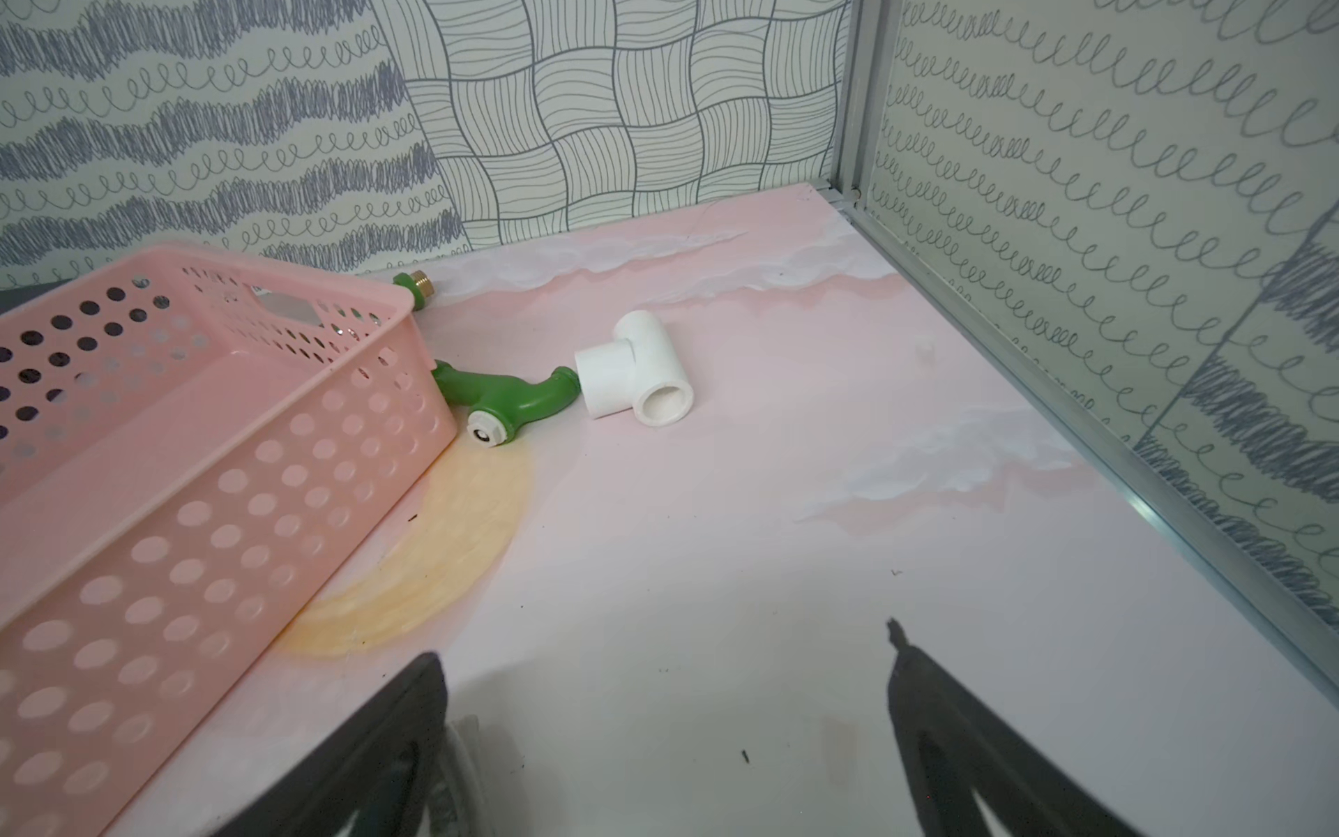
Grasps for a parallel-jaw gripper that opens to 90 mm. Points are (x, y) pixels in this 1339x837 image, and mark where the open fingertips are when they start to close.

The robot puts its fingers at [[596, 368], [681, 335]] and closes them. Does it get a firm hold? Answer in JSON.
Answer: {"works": true}

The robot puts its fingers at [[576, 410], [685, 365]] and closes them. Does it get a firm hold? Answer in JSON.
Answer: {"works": true}

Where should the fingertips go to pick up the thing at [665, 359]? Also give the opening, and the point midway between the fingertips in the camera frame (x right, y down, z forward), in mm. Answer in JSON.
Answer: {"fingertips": [[568, 400], [697, 372]], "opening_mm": 81, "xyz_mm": [-18, -16, 289]}

